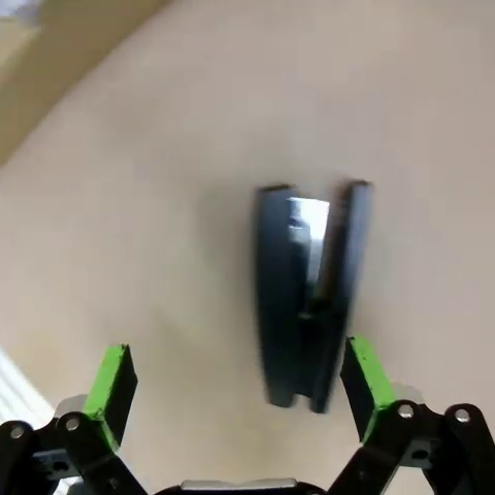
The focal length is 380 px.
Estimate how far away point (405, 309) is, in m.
0.20
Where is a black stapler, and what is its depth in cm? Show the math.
Location: (307, 293)
Edge pixels: (255, 288), (352, 298)
Apparent size = sqrt((352 - 255)^2 + (298 - 288)^2) = 98 px
Physical size: about 4.7 cm
Distance from the camera = focal length * physical size / apparent size = 380 * 4.7 / 98 = 18.2 cm
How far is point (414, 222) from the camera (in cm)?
18.9
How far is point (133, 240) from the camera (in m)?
0.21
